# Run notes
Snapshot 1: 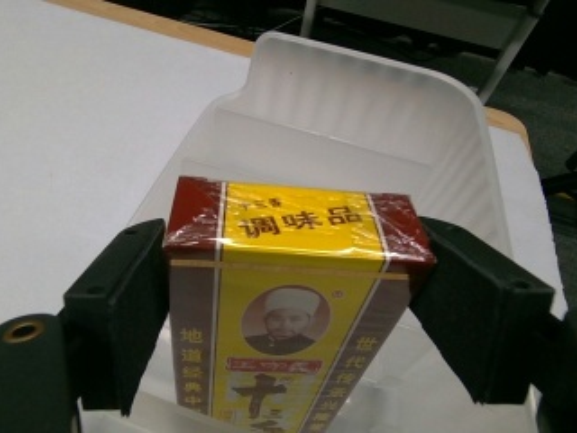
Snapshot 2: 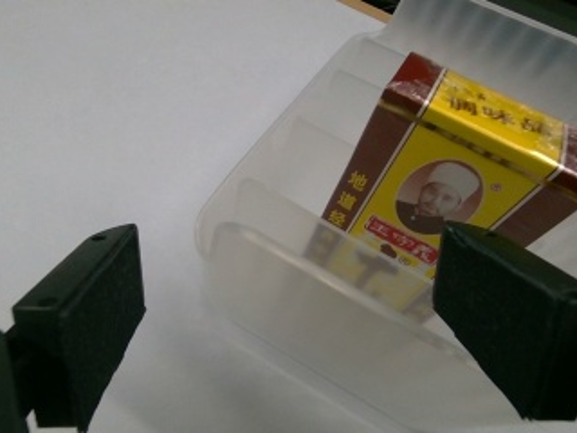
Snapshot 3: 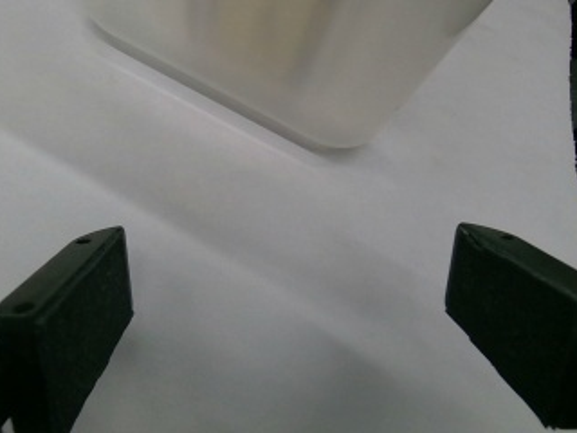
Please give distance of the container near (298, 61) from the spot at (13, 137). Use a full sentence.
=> The straight-line distance between the container near (298, 61) and the spot at (13, 137) is 9.9 centimetres.
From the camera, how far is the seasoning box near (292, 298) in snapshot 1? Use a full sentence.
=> The camera's distance to the seasoning box near (292, 298) in snapshot 1 comes out to 8.5 centimetres.
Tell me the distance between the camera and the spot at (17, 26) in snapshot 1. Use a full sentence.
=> The spot at (17, 26) in snapshot 1 sits 35.1 centimetres from the camera.
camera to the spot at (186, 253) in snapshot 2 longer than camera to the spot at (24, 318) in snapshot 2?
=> yes
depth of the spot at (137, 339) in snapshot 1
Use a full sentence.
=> Measured from the camera, the spot at (137, 339) in snapshot 1 is 7.1 centimetres away.
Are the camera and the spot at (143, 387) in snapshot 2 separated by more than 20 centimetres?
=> no
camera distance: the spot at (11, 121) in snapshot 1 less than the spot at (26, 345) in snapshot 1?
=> no
